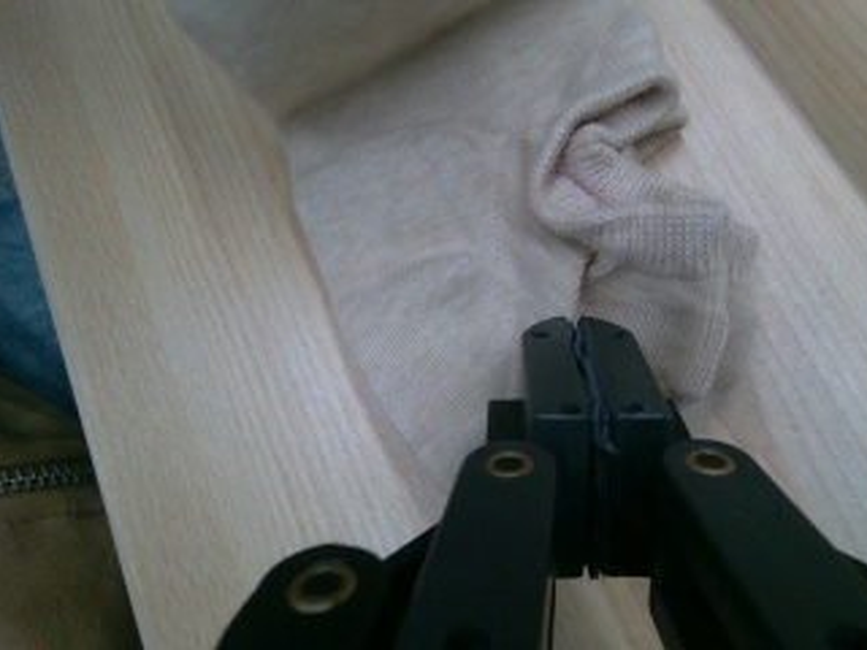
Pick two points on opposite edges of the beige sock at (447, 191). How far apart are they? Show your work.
Real size ~ 8.3 cm
Endpoints: (317, 255), (673, 83)
Apparent size = sqrt((673 - 317)**2 + (255 - 83)**2) = 395 px
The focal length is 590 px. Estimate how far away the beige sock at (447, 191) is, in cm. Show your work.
Distance = focal length * real size / apparent size = 590 * 8.3 / 395 = 12.4 cm
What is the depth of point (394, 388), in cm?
11.9
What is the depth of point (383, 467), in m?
0.115
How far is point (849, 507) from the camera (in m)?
0.106
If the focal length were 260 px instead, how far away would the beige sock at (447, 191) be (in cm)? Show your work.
Distance = focal length * real size / apparent size = 260 * 8.3 / 395 = 5.5 cm
